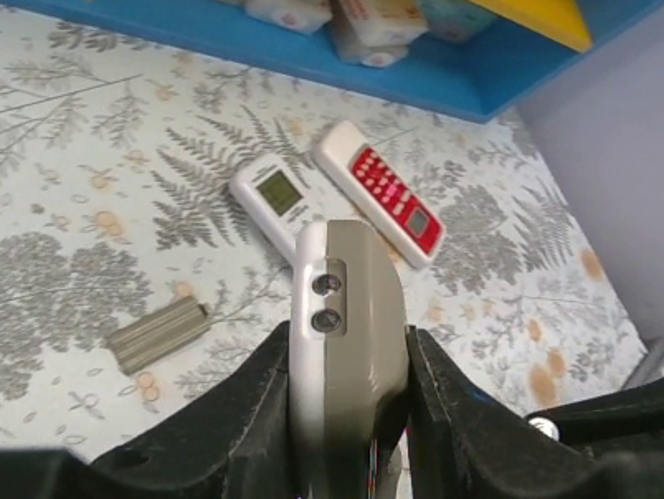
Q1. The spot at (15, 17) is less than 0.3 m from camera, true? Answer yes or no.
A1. no

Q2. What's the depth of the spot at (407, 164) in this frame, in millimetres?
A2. approximately 583 mm

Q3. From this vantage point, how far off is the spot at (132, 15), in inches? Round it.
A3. approximately 17 in

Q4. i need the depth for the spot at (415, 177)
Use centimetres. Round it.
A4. approximately 59 cm

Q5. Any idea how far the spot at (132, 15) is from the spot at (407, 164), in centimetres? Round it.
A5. approximately 26 cm

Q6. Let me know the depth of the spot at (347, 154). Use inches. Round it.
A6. approximately 20 in

